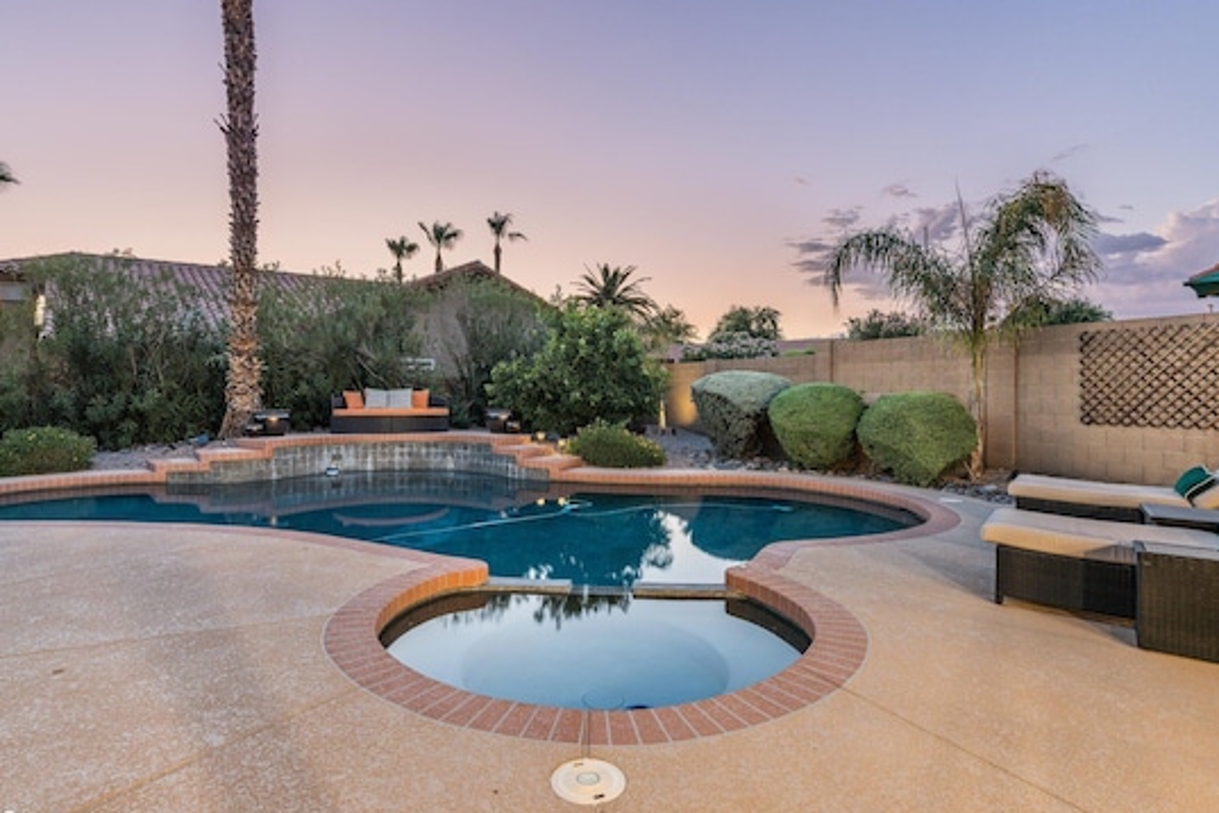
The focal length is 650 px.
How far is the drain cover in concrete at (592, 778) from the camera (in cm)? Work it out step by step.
Opposite edges: (549, 781), (626, 781)
Physical size ≈ 28.1 cm
Apparent size = 626 - 549 = 77 px
Depth = focal length × physical size / apparent size = 650 × 28.1 / 77 = 237.2 cm
